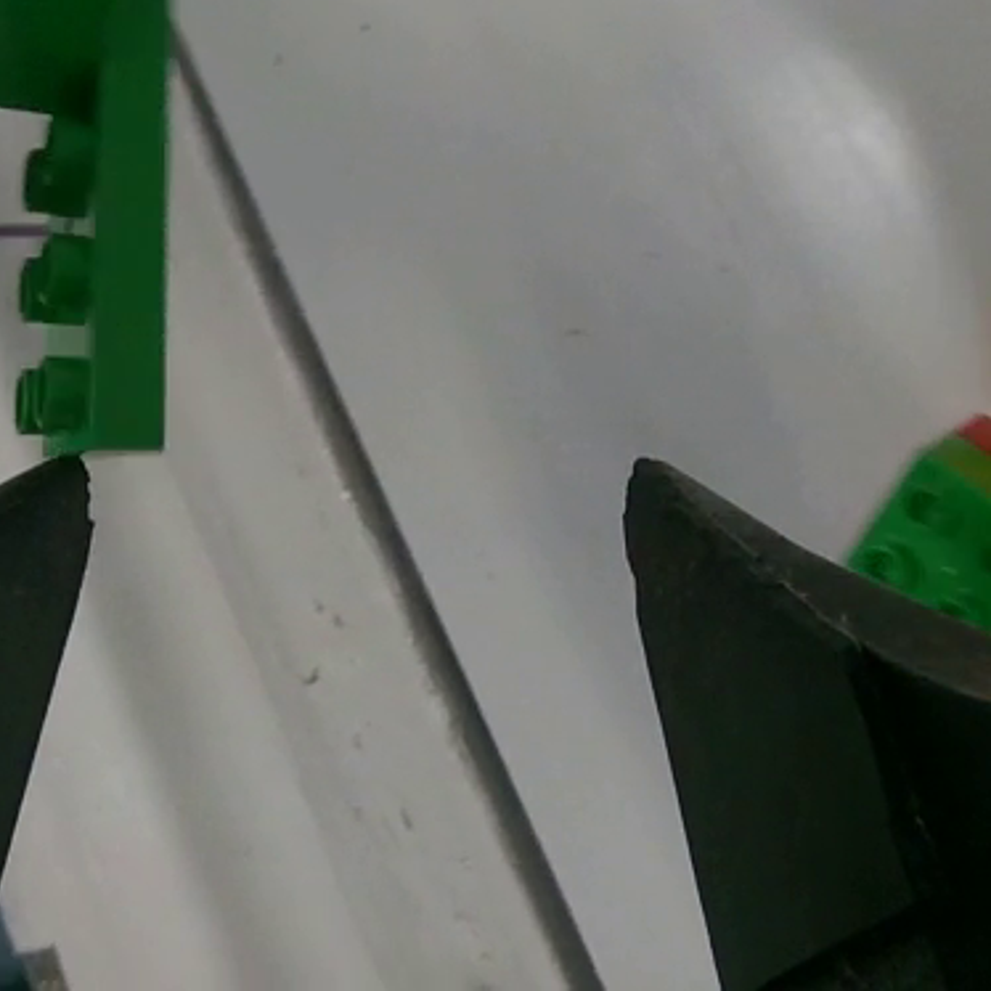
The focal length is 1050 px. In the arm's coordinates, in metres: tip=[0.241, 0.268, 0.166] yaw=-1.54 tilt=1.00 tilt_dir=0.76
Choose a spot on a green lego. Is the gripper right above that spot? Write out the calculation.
Green lego: pixel (968, 539)
Spot straight below the gripper: (832, 340)
Offset right in the picture ≈ 0.046 m
Offset up in the picture ≈ -0.027 m
Picture right, in the arm's axes = (cos(yaw), sin(yaw)) = (cos(-1.54), sin(-1.54)) = (0.031, -1.000)
Picture up, in the arm's axes = (-sin(yaw), cos(yaw)) = (1.000, 0.031)
Move = offset right × picture right + offset up × picture up = 0.046 × (0.031, -1.000) + (-0.027) × (1.000, 0.031) = (-0.026, -0.047) m
Target = tip + move = (0.241, 0.268) + (-0.026, -0.047) = (0.215, 0.221) m
Distance to move = √((-0.026)² + (-0.047)²) = 0.054 m
Lined up (within 0.02 m)? 0.054 ≥ 0.02, so no
